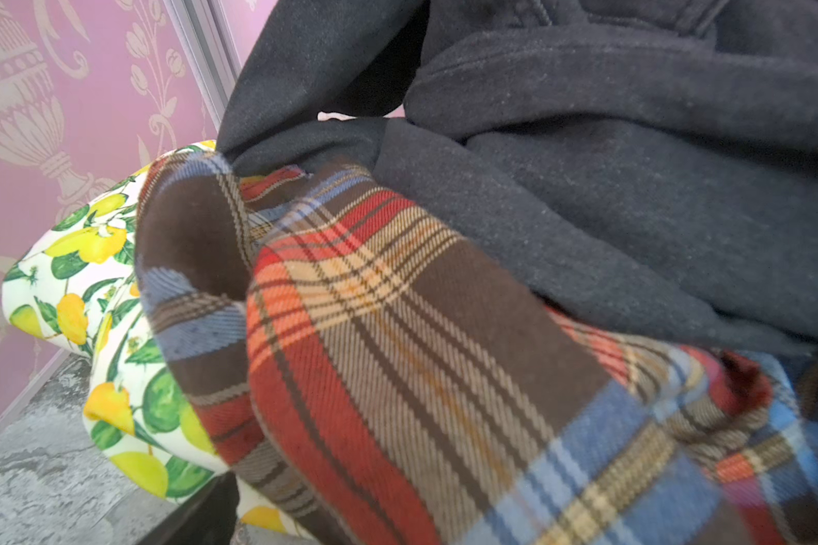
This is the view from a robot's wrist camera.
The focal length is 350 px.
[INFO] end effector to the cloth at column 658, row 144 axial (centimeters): 4
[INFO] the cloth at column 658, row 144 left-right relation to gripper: right
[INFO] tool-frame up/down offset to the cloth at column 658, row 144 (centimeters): up 8
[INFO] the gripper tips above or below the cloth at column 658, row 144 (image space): below
